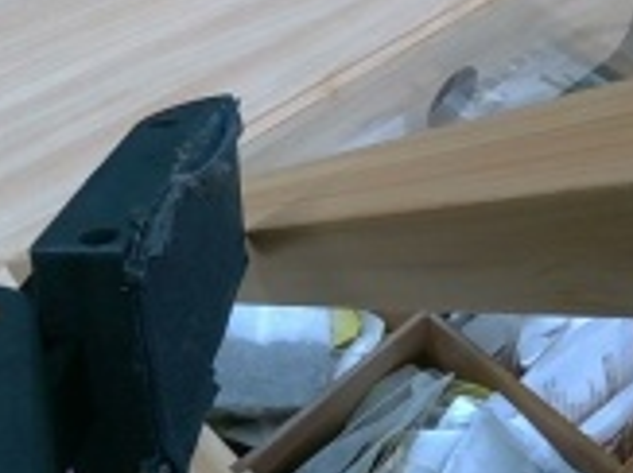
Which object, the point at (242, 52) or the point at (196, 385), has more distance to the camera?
The point at (242, 52).

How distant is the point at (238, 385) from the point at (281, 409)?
14 millimetres.

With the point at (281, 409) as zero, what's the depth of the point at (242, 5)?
227 millimetres.

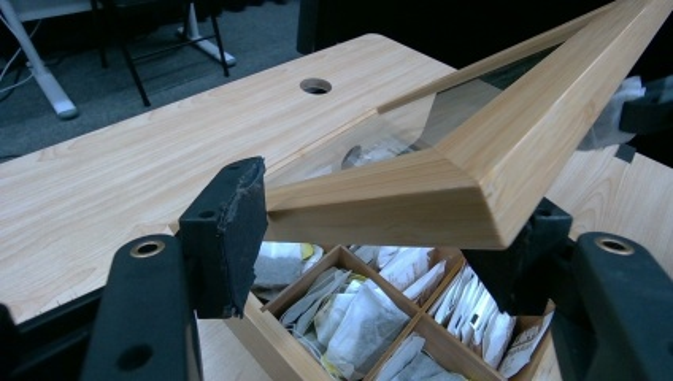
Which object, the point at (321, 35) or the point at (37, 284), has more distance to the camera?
The point at (321, 35).

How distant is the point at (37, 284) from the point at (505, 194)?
350 millimetres.

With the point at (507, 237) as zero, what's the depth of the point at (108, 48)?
1806 millimetres.

